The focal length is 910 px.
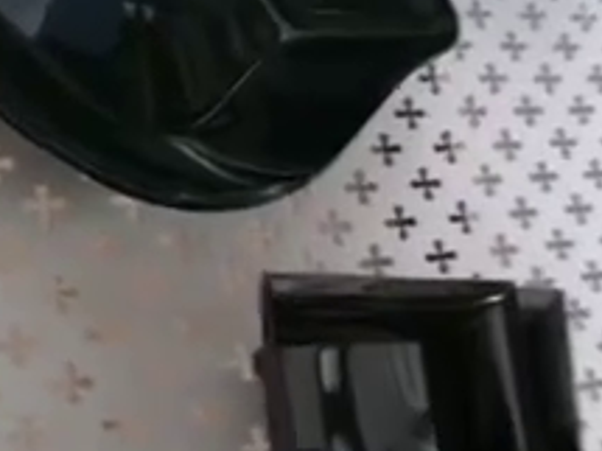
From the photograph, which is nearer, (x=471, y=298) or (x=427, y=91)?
(x=471, y=298)

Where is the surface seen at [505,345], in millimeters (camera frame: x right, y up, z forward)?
(39, -23, 170)

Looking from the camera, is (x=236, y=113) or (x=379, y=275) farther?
(x=379, y=275)

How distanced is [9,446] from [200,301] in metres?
0.04

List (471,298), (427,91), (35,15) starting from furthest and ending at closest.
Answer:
(427,91) > (471,298) > (35,15)

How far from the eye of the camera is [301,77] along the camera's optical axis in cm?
16.3

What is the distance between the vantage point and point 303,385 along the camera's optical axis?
0.524ft

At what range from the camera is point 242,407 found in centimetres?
16.3

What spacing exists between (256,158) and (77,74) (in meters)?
0.03

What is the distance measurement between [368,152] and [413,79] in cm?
2.2

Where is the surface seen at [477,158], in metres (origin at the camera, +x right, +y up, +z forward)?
(0.039, 0.014, 0.203)

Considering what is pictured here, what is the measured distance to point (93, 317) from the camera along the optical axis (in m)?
0.16

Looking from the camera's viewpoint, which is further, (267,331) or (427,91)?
(427,91)

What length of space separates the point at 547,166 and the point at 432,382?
66 mm

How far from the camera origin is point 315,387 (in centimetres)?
16.0

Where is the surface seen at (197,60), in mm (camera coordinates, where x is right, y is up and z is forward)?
(-18, 28, 157)

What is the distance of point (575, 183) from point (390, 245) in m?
0.05

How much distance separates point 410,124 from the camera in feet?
0.65

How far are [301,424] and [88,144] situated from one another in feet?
0.20

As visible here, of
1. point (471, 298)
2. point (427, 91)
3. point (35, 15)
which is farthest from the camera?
point (427, 91)

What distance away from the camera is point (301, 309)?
0.17 m

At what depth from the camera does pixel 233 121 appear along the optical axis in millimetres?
155

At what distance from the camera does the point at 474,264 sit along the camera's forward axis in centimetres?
19.4
